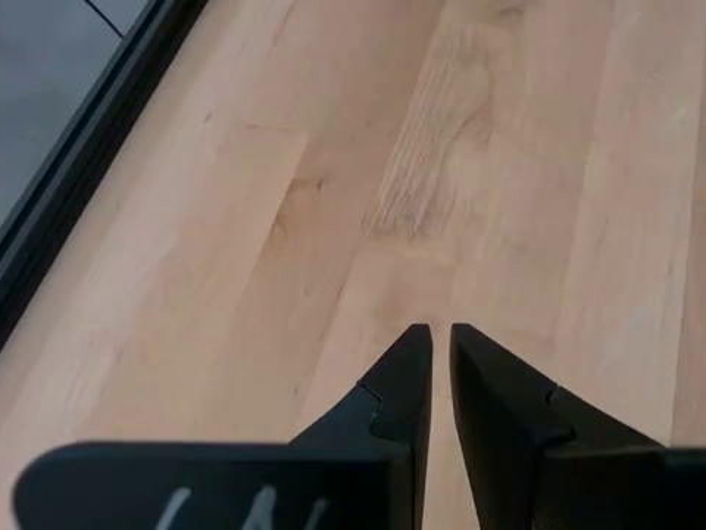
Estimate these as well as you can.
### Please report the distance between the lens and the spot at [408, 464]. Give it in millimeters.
48 mm

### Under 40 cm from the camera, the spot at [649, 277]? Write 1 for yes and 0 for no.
1

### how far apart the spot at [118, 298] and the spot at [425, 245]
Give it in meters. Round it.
0.16 m

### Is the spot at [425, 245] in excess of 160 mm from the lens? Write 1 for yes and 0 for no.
1

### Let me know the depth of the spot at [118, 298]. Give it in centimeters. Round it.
25 cm

